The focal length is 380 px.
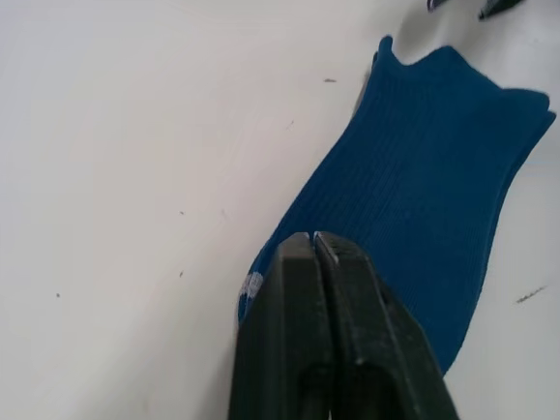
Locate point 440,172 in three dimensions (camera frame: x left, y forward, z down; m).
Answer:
(-0.069, 0.165, -0.016)

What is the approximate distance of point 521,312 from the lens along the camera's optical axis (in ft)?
0.471

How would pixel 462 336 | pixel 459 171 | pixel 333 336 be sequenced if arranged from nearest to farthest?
pixel 333 336
pixel 462 336
pixel 459 171

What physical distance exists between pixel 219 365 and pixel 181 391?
0.55 inches

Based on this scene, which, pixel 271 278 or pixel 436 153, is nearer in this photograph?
pixel 271 278

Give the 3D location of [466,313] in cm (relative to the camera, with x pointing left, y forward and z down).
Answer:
(-6.6, 13.6, 3.7)

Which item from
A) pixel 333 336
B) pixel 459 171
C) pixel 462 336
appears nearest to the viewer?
pixel 333 336

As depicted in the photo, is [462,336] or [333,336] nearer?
[333,336]

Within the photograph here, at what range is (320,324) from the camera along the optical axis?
0.200 feet

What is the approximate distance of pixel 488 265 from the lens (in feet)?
0.498

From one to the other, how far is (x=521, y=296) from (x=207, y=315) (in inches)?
4.73

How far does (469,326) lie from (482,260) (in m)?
0.026

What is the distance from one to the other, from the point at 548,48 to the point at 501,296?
0.744ft

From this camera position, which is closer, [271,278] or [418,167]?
[271,278]

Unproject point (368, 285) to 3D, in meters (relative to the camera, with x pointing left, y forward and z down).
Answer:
(-0.016, 0.069, 0.013)

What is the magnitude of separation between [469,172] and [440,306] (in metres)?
0.068

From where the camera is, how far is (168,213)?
0.163m

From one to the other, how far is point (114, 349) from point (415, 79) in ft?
0.615

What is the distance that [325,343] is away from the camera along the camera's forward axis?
5.8cm

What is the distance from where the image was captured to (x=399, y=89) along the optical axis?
19.6 cm

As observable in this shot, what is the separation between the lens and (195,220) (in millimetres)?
161

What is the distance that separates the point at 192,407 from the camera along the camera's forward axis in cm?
11.9

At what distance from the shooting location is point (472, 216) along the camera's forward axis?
154mm
